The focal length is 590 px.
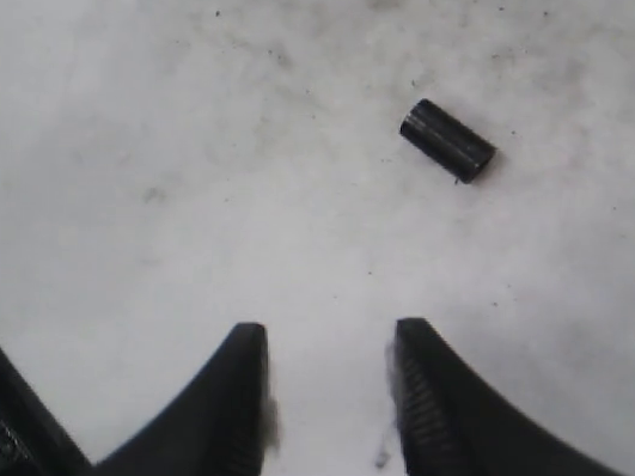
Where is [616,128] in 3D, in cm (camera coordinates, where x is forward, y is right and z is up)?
(21.1, 10.9, 4.0)

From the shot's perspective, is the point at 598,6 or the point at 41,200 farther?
the point at 41,200

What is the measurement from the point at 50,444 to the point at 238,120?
180 millimetres

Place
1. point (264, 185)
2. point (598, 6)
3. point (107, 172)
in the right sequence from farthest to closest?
point (107, 172), point (264, 185), point (598, 6)

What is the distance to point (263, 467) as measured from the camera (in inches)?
10.27

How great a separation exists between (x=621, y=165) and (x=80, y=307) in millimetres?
246

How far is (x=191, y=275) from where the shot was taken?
27.1 cm

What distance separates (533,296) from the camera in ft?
0.730

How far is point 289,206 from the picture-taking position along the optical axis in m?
0.254

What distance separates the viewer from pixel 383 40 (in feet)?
0.783

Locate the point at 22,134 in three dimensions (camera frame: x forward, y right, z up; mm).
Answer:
(301, -150, 53)

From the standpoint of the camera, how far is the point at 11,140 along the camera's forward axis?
304 mm

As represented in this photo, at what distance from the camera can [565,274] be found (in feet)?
0.717

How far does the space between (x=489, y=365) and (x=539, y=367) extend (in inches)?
0.71

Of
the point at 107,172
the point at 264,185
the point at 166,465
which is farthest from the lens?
the point at 107,172

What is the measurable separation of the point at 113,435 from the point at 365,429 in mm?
123

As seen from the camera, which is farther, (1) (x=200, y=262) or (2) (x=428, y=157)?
(1) (x=200, y=262)

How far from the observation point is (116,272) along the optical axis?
28.4 centimetres

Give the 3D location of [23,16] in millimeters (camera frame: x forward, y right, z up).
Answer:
(300, -151, 114)

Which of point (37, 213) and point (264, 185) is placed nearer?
point (264, 185)

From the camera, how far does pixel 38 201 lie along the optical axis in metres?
0.298

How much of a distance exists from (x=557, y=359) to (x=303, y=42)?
0.164 m

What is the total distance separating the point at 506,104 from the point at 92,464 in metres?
0.249
